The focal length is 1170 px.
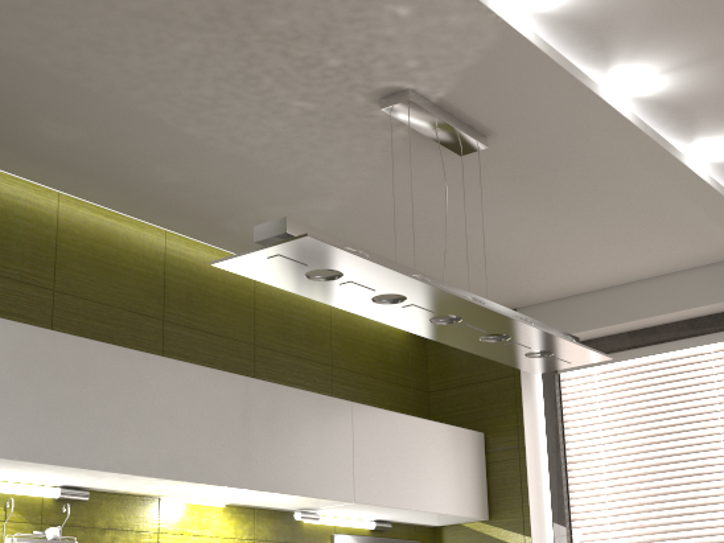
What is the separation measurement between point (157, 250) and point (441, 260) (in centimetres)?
122

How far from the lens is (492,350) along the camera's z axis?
156 inches

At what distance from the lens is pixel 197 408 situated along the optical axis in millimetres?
4286

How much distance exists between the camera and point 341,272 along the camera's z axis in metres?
3.29

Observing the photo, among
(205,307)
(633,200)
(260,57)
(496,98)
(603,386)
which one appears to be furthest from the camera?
(603,386)

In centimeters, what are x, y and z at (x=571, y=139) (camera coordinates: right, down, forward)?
(72, -45, 397)

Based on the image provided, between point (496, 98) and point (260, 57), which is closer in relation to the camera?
point (260, 57)

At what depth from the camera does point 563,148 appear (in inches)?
159

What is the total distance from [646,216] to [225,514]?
6.83 ft

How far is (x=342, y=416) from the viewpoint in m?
4.94

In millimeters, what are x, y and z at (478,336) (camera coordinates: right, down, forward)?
(380, 210, 3784)

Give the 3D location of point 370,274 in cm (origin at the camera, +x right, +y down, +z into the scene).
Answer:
(2, 1, 316)

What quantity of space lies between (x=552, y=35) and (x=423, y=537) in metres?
3.08

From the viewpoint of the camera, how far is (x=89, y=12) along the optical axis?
10.5ft

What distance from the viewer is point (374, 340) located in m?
5.82

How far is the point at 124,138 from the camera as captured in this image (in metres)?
3.92

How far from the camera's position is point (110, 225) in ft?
15.1

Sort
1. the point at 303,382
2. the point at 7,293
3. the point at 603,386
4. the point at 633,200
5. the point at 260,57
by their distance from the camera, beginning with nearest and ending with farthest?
the point at 260,57
the point at 7,293
the point at 633,200
the point at 303,382
the point at 603,386

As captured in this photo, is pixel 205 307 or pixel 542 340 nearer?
pixel 542 340

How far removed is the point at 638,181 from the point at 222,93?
1633 mm

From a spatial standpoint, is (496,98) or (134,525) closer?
(496,98)

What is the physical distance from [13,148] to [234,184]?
0.75m

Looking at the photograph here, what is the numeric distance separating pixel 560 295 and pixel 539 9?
2.53m
